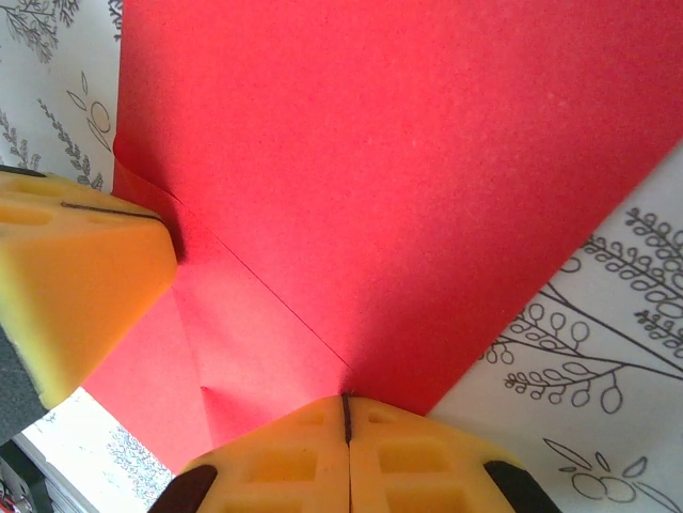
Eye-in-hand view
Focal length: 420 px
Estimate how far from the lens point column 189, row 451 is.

Looks like 5.6 in.

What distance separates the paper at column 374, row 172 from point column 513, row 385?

Roughly 1.7 in in a straight line.

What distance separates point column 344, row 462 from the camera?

Depth: 2.5 in.

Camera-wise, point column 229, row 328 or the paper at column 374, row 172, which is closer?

The nearer one is the paper at column 374, row 172.

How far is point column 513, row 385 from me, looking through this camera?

About 2.7 in.

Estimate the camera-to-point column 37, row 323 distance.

Roughly 2.8 in.

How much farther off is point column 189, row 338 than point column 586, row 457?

It's 2.0 in farther away.

